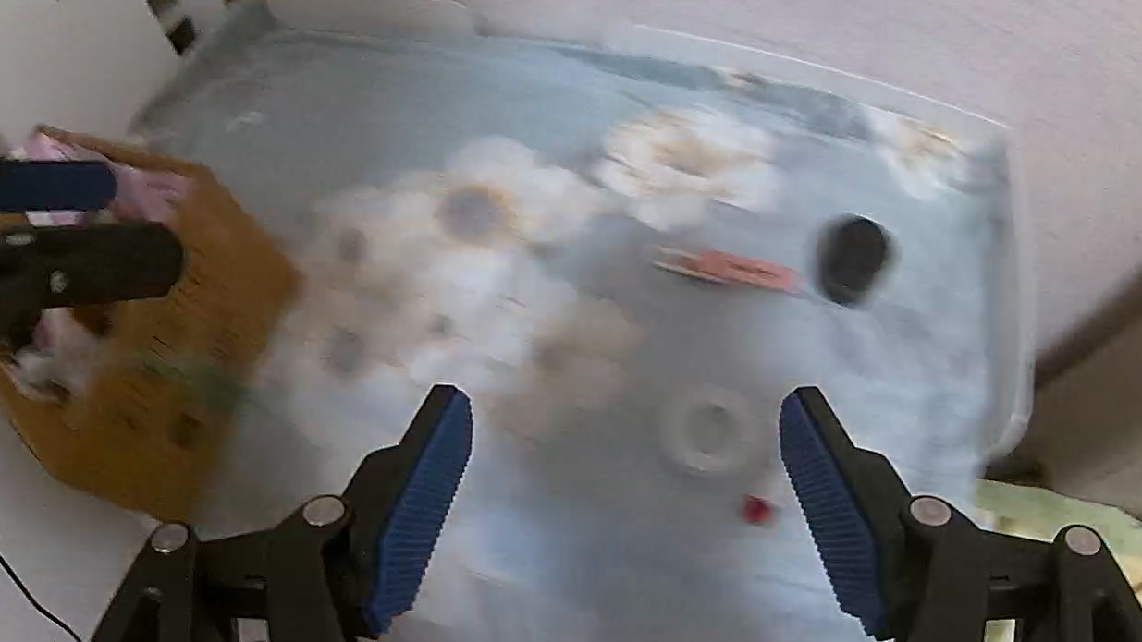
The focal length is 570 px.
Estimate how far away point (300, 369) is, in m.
0.260
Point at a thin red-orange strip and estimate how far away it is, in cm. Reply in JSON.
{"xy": [729, 267], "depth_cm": 27.4}
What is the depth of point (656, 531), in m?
0.213
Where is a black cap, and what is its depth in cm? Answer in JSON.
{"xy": [851, 258], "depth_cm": 24.6}
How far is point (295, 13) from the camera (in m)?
0.427
